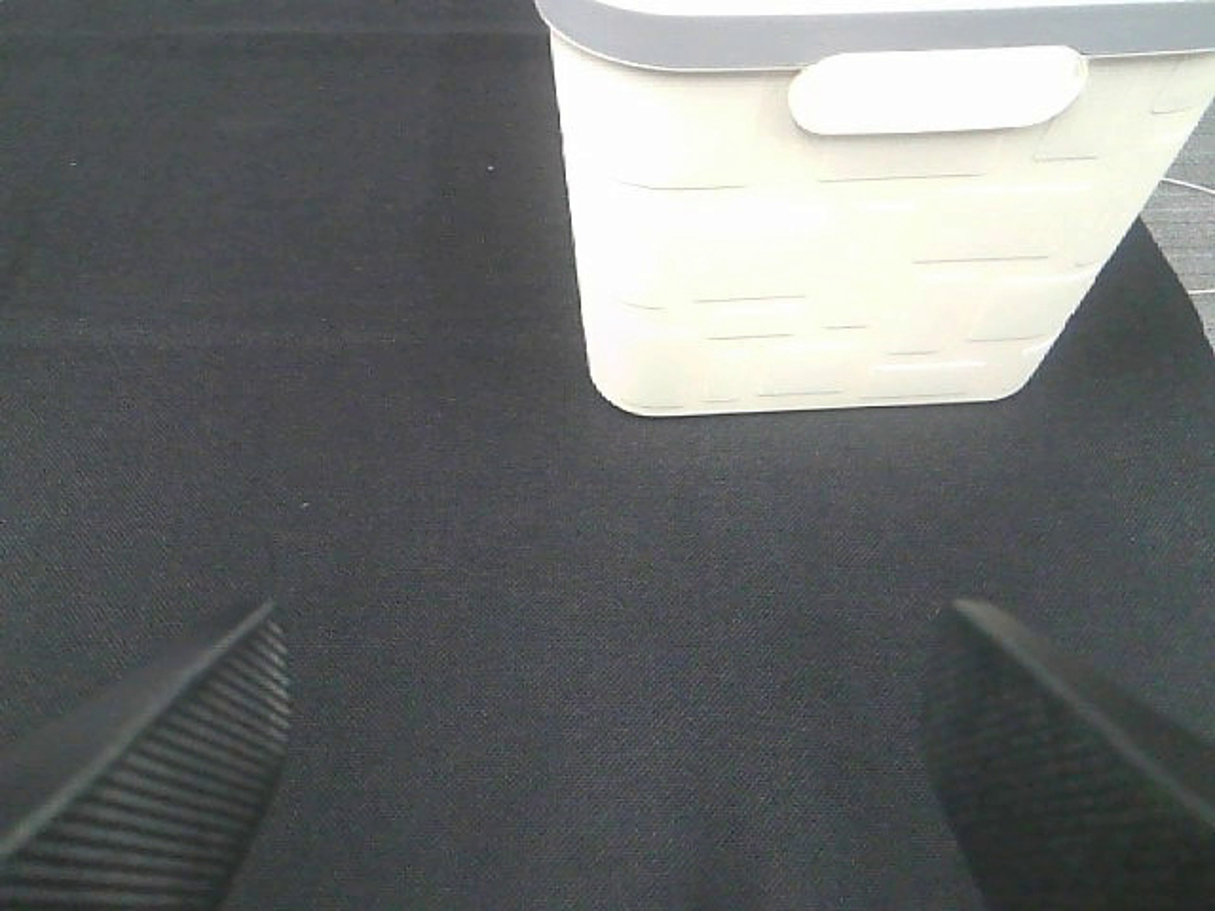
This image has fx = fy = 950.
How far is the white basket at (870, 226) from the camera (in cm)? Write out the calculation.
True size ≈ 20.8 cm
Edge pixels: (571, 220), (1118, 239)
Size in pixels = √((1118 - 571)² + (239 - 220)²) = 547 px
Depth = focal length · true size / size in pixels = 950 · 20.8 / 547 = 36.1 cm
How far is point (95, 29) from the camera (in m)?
0.657
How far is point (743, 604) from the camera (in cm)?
38.7
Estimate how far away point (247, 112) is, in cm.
59.7
